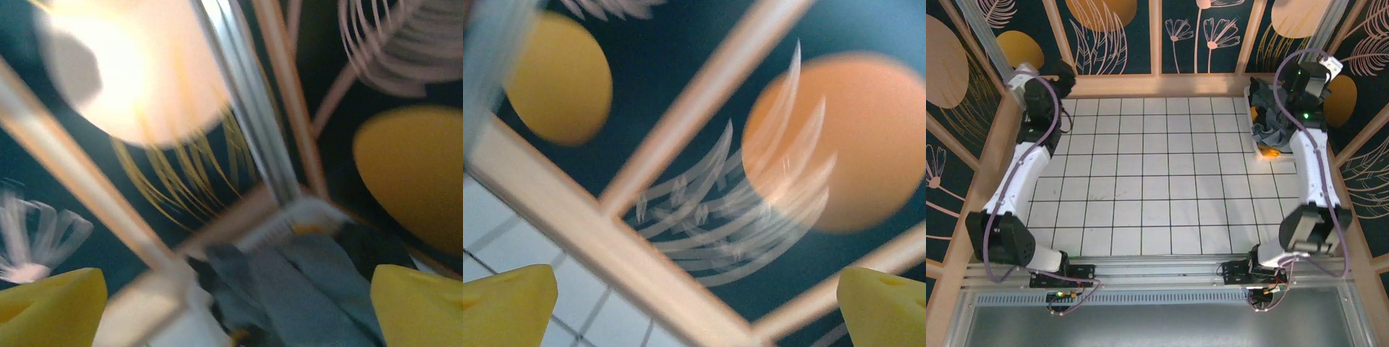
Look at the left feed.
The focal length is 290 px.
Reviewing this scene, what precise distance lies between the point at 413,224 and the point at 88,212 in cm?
41.3

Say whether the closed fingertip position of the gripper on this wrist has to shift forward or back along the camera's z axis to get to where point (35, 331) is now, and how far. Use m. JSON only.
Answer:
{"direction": "back", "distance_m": 0.030}

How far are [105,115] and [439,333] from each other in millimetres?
369

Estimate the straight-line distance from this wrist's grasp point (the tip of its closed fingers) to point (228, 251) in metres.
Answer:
0.36

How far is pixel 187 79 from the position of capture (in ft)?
1.26

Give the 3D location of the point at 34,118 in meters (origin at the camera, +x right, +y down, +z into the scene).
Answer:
(-0.220, -0.064, 0.316)

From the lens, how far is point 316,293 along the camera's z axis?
0.952 ft

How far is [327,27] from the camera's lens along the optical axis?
0.27 metres

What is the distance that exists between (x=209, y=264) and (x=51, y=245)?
0.22 metres

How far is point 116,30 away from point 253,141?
0.25 m

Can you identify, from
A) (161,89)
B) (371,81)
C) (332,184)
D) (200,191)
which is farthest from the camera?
(200,191)

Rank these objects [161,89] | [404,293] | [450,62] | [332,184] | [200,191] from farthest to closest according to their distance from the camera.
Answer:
[200,191], [332,184], [161,89], [450,62], [404,293]

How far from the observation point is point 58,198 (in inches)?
14.23

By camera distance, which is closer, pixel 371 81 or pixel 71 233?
pixel 371 81

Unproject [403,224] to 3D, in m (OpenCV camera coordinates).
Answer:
(0.212, 0.059, 0.347)

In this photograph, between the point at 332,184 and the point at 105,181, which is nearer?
the point at 105,181

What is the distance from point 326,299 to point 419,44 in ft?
0.78

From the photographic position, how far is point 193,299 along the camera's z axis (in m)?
0.42

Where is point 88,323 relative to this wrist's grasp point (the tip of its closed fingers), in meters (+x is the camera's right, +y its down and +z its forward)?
(-0.045, 0.010, -0.008)

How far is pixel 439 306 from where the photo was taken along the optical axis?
6.4cm

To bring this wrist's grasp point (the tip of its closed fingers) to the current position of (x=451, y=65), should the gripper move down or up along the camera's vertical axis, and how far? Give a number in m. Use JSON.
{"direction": "up", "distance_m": 0.114}

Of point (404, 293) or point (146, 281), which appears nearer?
point (404, 293)

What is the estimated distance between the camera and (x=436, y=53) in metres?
0.21

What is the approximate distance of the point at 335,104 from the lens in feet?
1.06

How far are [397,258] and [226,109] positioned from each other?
0.30 m

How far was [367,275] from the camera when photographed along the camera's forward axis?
0.32m

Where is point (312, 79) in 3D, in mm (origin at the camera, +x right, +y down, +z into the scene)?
(94, -112, 330)
